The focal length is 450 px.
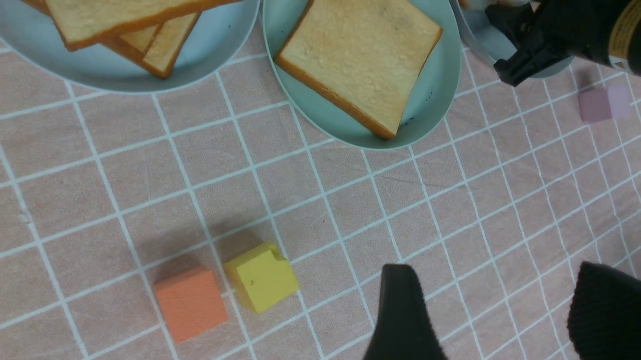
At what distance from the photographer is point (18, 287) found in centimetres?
27.4

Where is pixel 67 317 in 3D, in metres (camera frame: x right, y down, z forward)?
(-0.159, 0.082, 0.283)

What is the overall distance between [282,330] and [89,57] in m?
0.232

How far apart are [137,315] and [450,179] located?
0.938 ft

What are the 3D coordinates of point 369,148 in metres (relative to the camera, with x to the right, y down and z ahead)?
(0.038, -0.030, 0.365)

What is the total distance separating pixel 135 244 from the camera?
11.94 inches

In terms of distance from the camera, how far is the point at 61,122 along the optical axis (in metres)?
0.291

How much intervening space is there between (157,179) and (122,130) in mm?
40

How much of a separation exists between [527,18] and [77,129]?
0.359m

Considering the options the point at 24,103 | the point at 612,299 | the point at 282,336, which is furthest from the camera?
the point at 282,336

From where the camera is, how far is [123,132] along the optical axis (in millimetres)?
307

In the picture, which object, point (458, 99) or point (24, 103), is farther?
point (458, 99)

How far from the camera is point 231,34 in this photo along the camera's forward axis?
335 mm

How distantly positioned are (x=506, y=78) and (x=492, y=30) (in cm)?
9.2

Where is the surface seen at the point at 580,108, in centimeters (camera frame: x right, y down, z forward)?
(28.7, -8.7, 50.8)

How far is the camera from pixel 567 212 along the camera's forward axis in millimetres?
483

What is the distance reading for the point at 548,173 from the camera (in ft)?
1.566

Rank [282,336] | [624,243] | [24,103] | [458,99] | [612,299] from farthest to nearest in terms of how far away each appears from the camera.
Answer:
[624,243]
[458,99]
[282,336]
[24,103]
[612,299]

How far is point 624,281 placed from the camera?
4.14 inches

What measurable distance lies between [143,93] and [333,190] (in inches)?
6.28

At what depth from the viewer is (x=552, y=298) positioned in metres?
0.461

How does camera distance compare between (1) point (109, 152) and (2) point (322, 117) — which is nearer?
(1) point (109, 152)

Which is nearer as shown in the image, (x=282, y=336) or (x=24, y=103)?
(x=24, y=103)
